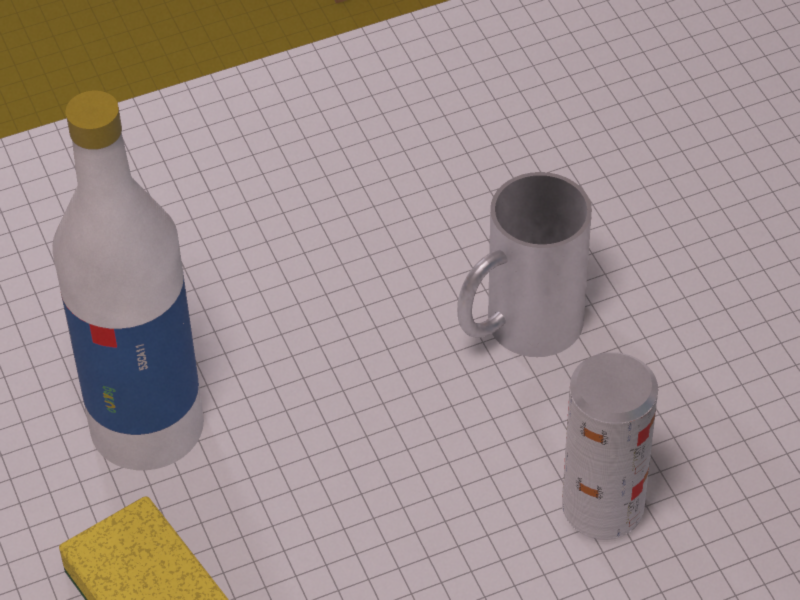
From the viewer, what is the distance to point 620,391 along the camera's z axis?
1363 mm

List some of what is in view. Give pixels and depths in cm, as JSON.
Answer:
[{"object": "mug", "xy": [529, 273], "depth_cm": 148.2}]

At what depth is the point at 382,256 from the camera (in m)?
1.61

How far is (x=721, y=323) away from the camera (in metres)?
1.57

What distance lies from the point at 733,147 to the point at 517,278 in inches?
10.37

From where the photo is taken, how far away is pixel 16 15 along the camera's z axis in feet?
9.23

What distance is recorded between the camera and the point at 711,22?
5.749ft

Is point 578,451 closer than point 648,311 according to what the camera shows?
Yes

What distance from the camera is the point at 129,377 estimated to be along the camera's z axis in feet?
4.65

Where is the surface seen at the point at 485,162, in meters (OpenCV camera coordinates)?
(0.062, -0.100, 1.664)

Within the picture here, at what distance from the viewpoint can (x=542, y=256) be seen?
1.47 meters

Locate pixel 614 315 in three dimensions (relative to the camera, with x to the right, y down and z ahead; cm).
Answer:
(14.8, 1.1, 157.2)

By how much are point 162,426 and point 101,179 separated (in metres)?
0.22

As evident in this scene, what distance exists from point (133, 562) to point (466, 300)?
27.3 centimetres

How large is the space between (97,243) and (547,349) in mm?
352

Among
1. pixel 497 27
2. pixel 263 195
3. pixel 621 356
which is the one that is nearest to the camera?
pixel 621 356

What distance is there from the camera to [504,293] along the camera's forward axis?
1.51 metres
